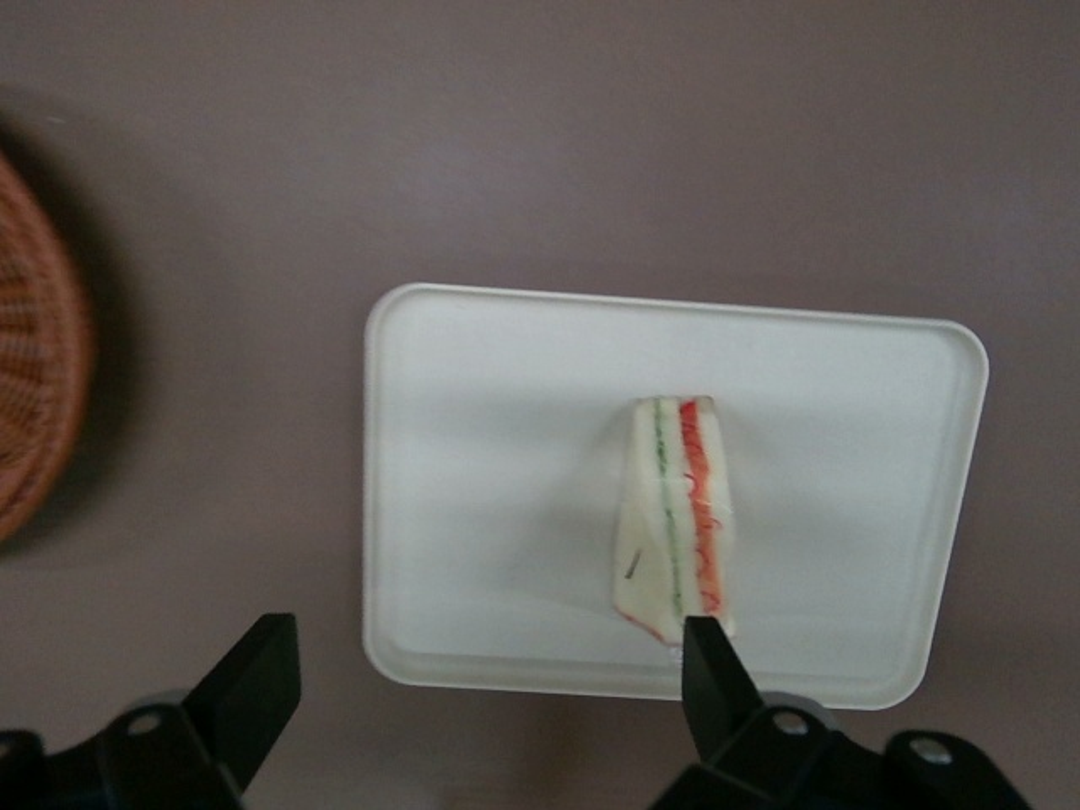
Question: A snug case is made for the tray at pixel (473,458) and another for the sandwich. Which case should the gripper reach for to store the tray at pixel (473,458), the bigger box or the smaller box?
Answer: the bigger box

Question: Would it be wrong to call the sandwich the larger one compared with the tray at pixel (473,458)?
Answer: yes

